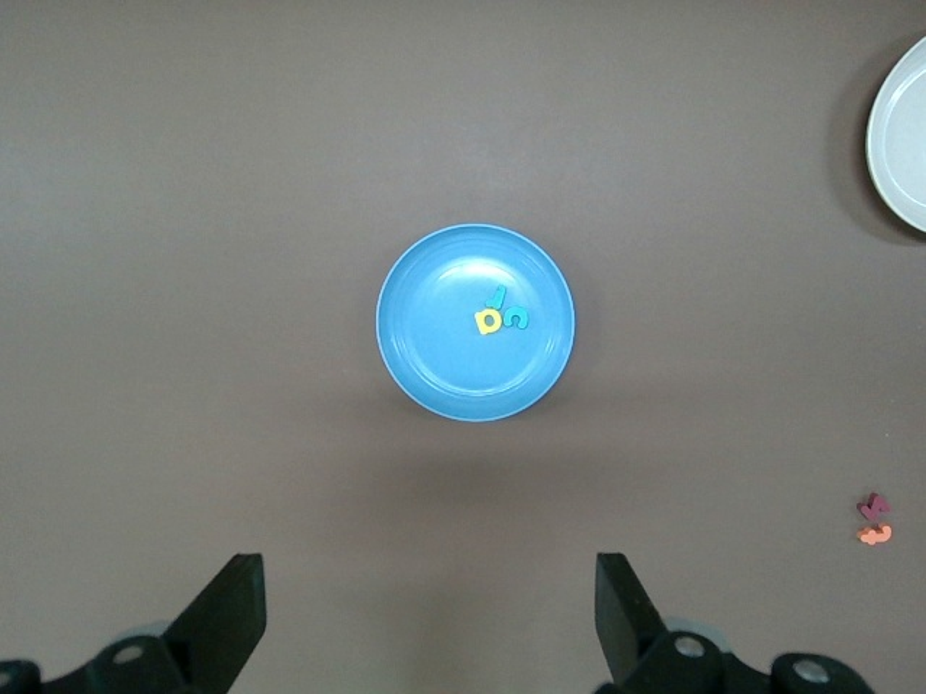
pre-approach end effector alignment for the blue plate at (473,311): 0.6 inches right; 2.7 inches up
the blue plate forward offset from fingertips along the gripper's axis: 16.3 inches
